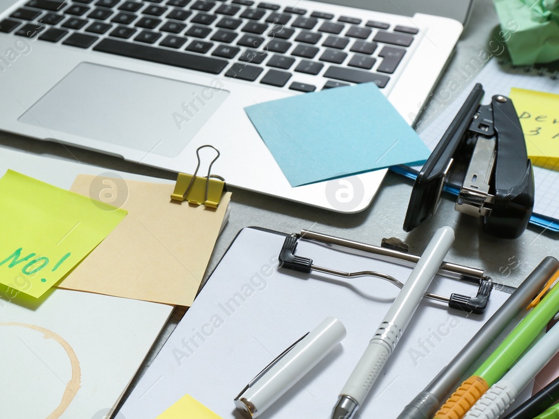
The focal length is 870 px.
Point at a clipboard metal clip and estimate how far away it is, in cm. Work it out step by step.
Pixel: (387, 256)
Edges: (283, 242), (491, 290)
Span in the image = √((491 - 283)² + (290 - 242)²) = 213 px
True span ≈ 9.5 cm
Distance from the camera = focal length · true span / span in the image = 870 · 9.5 / 213 = 38.8 cm
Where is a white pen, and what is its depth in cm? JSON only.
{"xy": [390, 332], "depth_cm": 34.9}
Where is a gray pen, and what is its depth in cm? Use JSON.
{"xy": [456, 371], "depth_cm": 33.8}
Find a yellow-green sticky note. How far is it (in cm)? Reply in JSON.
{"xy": [22, 232], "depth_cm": 41.2}
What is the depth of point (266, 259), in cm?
39.6
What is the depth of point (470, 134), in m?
0.42
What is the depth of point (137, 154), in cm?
45.3
